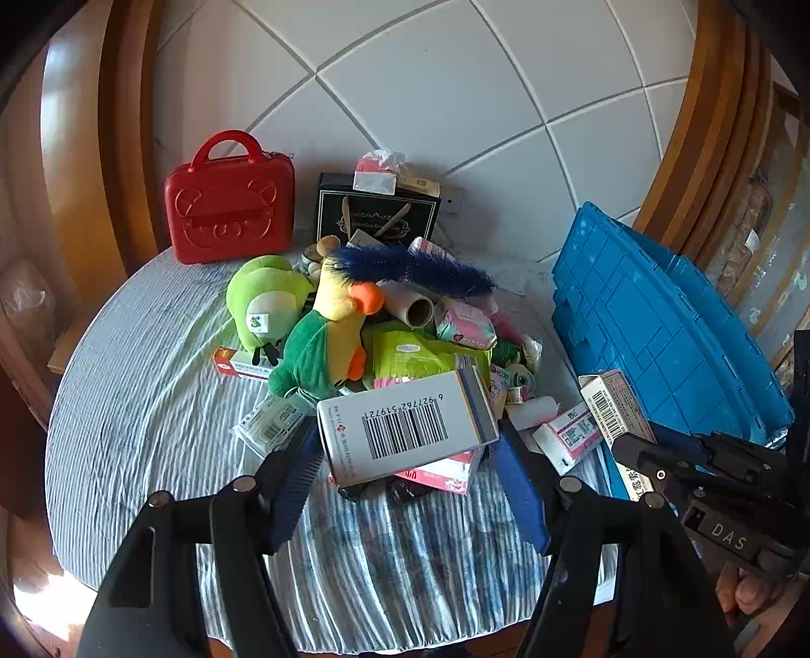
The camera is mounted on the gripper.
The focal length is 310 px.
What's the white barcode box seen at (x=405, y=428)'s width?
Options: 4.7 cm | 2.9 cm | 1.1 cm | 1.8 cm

2.9 cm

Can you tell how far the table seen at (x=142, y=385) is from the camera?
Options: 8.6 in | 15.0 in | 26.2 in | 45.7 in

15.0 in

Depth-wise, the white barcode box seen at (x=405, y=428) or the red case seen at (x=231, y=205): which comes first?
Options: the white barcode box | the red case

the white barcode box

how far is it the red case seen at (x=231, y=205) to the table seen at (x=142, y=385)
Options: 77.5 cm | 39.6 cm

39.6 cm

